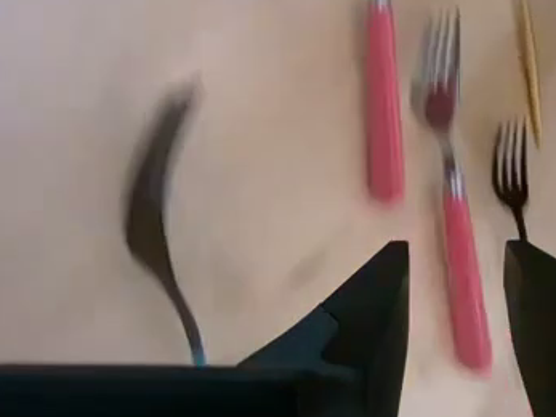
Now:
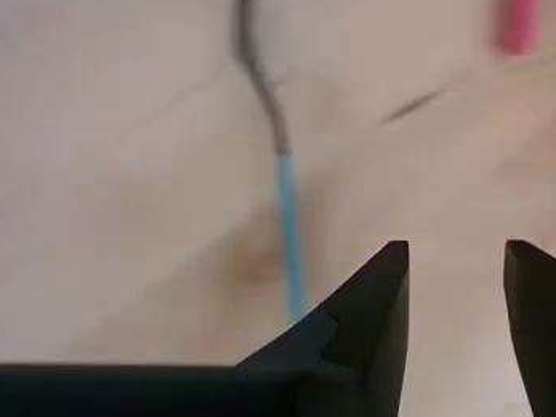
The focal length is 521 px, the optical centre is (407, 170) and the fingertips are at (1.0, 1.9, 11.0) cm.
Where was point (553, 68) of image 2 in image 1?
[414, 207]
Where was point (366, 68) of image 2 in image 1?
[262, 240]
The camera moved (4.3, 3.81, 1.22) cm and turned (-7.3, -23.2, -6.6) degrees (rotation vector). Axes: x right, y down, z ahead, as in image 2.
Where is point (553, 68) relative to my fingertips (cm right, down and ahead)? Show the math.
Same point in image 1: (414, 207)
Lens distortion: small
Without the rotation = (414, 207) rotated by (7.3, 23.2, 6.6) degrees = (637, 154)
Disparity in y = 154 − 68 = 86 px
Pixels from centre = 154 − 170 = -16 px
Depth = (focal length × move down − pixels from centre × move ahead) ÷ disparity = (521 × 3.81 − (-16) × 1.22) ÷ 86 = (1985.01 − (-19.52)) ÷ 86 = 2004.53 ÷ 86 = 23.3 cm
Right of the camera = (x − centre x) × depth ÷ focal length = (553 − 407) × 23.3 ÷ 521 = 6.5 cm
Down from the camera = (y − centre y) × depth ÷ focal length = (68 − 170) × 23.3 ÷ 521 = -4.6 cm
Offset = (right, down, depth) − fingertips = (6.5, -4.6, 23.3) − (1.0, 1.9, 11.0) = (5.5, -6.5, 12.3) cm
Between the fingers? no
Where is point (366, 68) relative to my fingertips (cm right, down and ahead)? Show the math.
Same point in image 1: (262, 240)
Lens distortion: small
Without the rotation = (262, 240) rotated by (7.3, 23.2, 6.6) degrees = (474, 167)
Disparity in x = 474 − 366 = 108 px
Pixels from centre = 474 − 407 = 67 px
Depth = (focal length × move right − pixels from centre × move ahead) ÷ disparity = (521 × 4.3 − 67 × 1.22) ÷ 108 = (2240.3 − 81.74) ÷ 108 = 2158.56 ÷ 108 = 20.0 cm
Right of the camera = (x − centre x) × depth ÷ focal length = (366 − 407) × 20.0 ÷ 521 = -1.6 cm
Down from the camera = (y − centre y) × depth ÷ focal length = (68 − 170) × 20.0 ÷ 521 = -3.9 cm
Offset = (right, down, depth) − fingertips = (-1.6, -3.9, 20.0) − (1.0, 1.9, 11.0) = (-2.6, -5.8, 9.0) cm
Between the fingers? no
